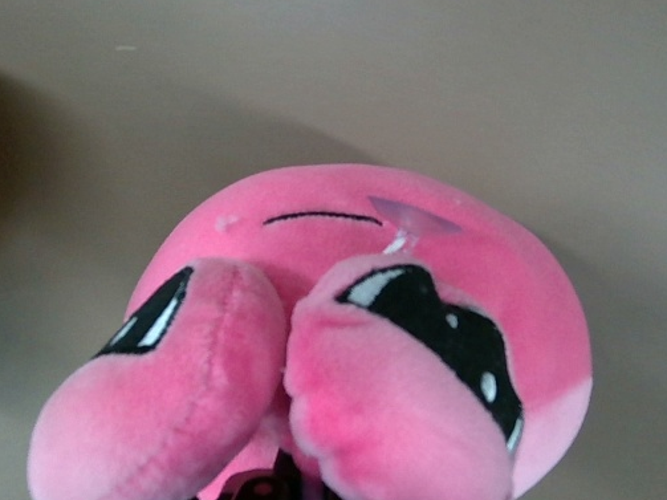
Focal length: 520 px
Q1. Locate the toy with one point.
A1. column 370, row 330

Q2. Which is closest to the camera between point column 366, row 313 and point column 363, row 89? Tell me briefly.
A2. Point column 366, row 313, by the look of it.

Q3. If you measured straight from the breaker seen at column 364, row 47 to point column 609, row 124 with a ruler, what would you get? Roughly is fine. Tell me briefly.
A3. This photo doesn't show any breaker.

Q4. So how far away from us is point column 218, row 391 in this picture? Roughly is fine. Tell me briefly.
A4. That's 10 centimeters.

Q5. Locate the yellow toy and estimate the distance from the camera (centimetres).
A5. I don't see the yellow toy anywhere in the frame.

